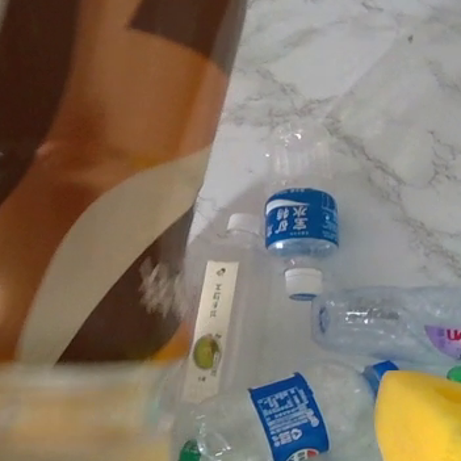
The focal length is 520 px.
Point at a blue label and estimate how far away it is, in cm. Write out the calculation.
Pixel: (286, 405)
Edges: (264, 431), (320, 411)
Size in pixels = sqrt((320 - 264)**2 + (431 - 411)**2) = 59 px
Physical size ~ 4.1 cm
Distance from the camera = focal length * physical size / size in pixels = 520 * 4.1 / 59 = 36.1 cm
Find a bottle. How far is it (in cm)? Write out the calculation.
Pixel: (440, 326)
Edges: (447, 366), (453, 287)
Size in pixels = sqrt((453 - 447)**2 + (366 - 287)**2) = 79 px
Physical size ~ 5.4 cm
Distance from the camera = focal length * physical size / size in pixels = 520 * 5.4 / 79 = 35.5 cm
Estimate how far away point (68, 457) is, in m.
0.073
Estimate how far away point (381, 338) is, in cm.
38.1
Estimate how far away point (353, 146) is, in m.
0.502
